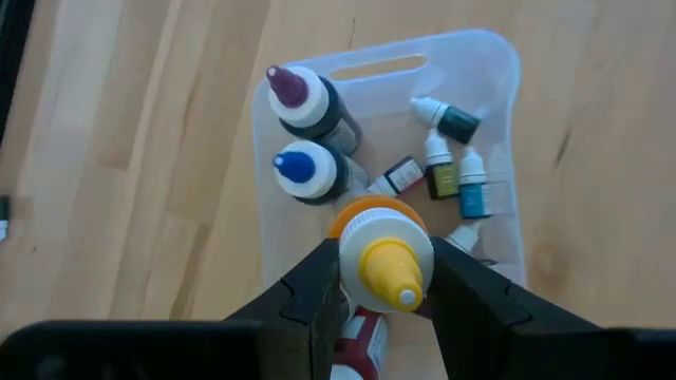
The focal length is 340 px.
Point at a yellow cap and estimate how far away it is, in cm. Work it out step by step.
Location: (391, 274)
Edge pixels: (360, 274), (420, 274)
Size in the image = 420 − 360 = 60 px
True size ≈ 1.5 cm
Distance = focal length × true size ÷ size in the image = 340 × 1.5 ÷ 60 = 8.5 cm
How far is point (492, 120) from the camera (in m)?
0.24
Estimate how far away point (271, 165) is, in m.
0.27
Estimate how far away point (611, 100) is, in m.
0.23
